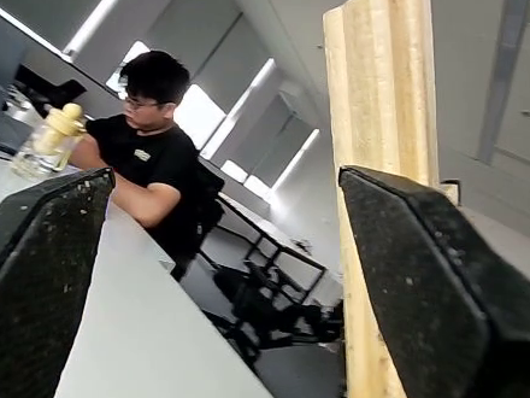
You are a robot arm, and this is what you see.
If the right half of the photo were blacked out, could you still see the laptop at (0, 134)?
yes

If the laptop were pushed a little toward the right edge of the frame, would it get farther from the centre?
no

